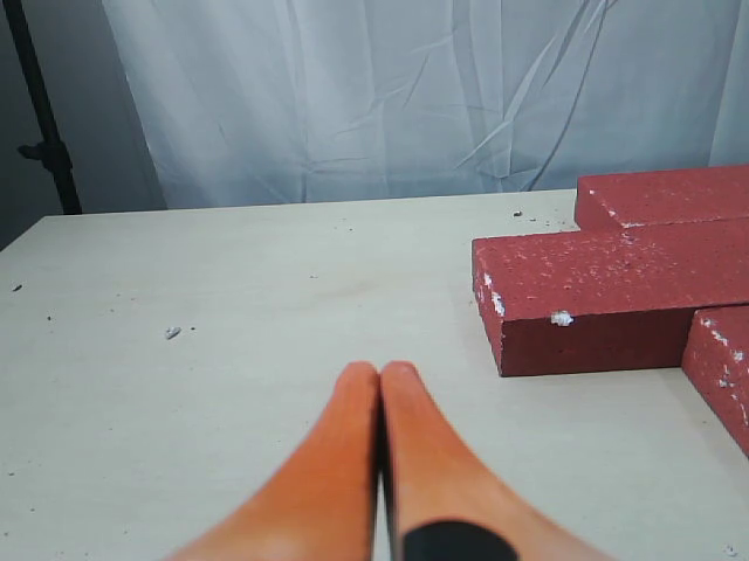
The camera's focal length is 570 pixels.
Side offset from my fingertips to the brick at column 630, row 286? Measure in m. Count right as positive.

0.179

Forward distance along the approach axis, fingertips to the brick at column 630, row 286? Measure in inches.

10.7

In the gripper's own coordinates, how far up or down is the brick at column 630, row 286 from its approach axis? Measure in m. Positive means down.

0.092

